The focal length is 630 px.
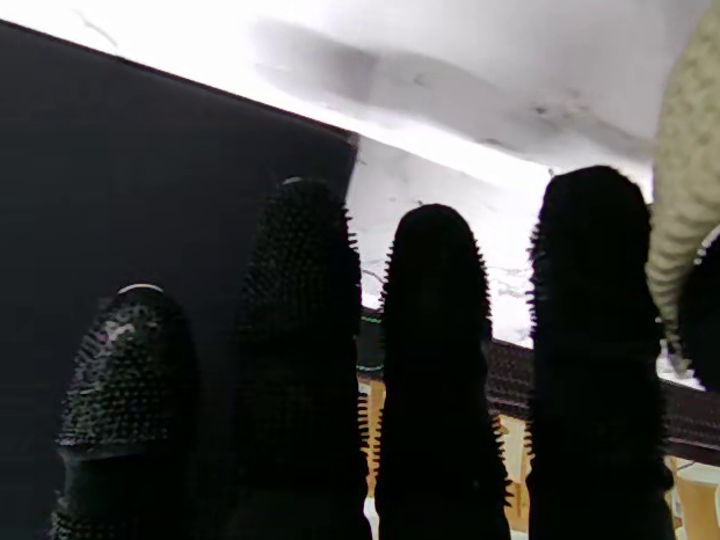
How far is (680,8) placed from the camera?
0.092 m

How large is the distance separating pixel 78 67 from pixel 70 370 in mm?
63

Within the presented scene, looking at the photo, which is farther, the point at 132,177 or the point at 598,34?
the point at 132,177

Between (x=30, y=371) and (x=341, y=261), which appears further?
(x=30, y=371)

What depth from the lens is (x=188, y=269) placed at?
0.453 ft

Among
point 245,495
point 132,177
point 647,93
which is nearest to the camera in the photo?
point 245,495

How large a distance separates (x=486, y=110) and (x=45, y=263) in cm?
9.4

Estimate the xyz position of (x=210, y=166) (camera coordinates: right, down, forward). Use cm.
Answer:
(-3.2, -2.3, 14.4)

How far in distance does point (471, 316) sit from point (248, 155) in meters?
0.066

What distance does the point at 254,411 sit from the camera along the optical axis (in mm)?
94

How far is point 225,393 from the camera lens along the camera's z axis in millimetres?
132

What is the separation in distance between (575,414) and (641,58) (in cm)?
6.1

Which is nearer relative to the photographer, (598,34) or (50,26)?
(598,34)

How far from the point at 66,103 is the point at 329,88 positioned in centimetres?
5.4

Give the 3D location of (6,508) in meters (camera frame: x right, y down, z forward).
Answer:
(-0.064, 0.044, 0.122)

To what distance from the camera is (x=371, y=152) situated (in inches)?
6.42

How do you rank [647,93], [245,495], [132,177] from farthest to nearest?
[132,177]
[647,93]
[245,495]

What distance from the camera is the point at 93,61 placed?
14.2cm

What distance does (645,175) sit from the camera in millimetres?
141

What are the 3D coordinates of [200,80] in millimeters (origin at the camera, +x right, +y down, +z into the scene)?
(-35, -42, 147)

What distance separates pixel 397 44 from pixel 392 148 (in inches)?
1.64

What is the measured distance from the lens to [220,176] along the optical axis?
0.144 m

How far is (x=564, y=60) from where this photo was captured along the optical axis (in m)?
0.110
